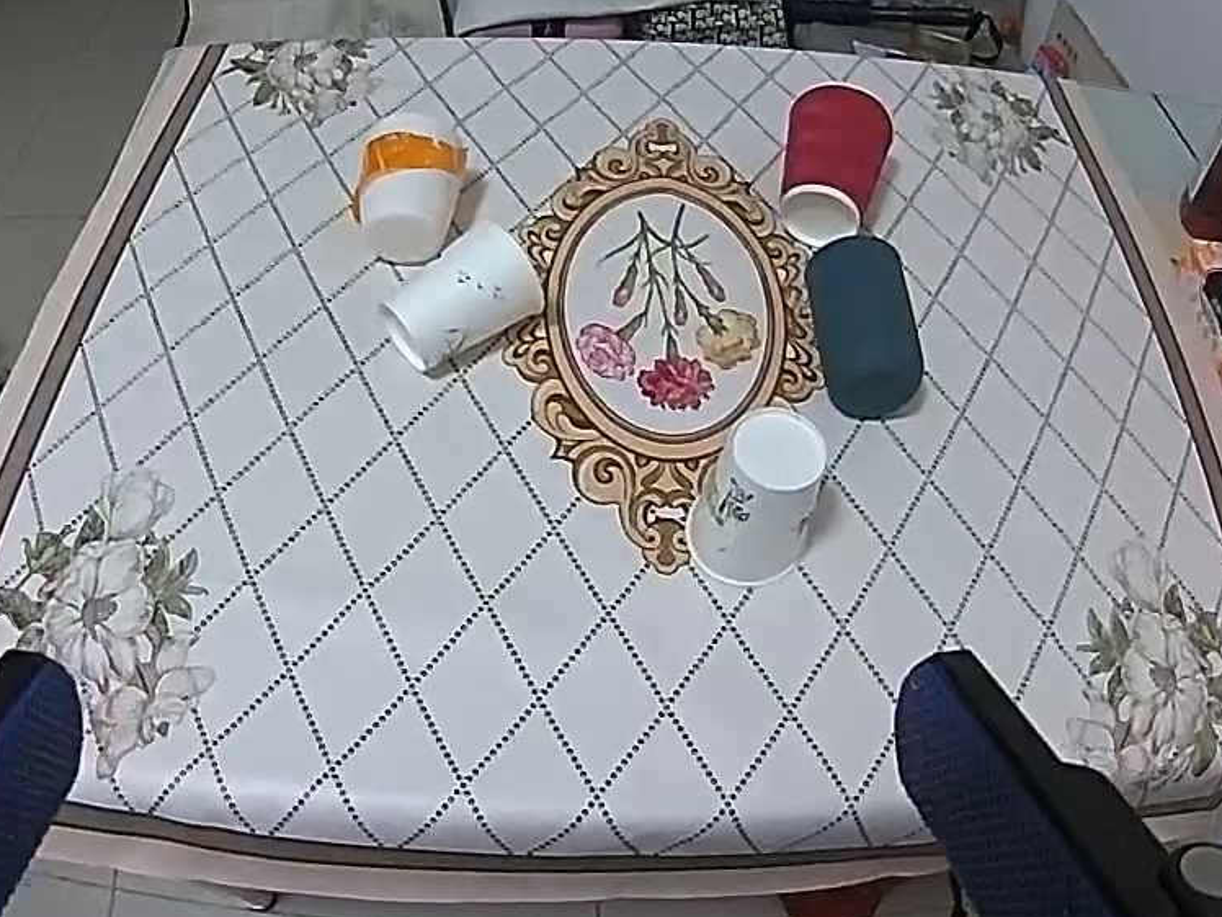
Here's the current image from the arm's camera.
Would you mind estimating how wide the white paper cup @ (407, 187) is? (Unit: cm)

approximately 7.3 centimeters

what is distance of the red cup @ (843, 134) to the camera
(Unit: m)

approximately 0.716 meters

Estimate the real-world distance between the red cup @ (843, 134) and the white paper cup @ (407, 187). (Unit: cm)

approximately 33.2 centimeters

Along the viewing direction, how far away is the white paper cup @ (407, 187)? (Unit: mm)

approximately 692 millimeters

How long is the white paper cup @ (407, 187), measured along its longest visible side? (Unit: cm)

approximately 11.0 centimeters

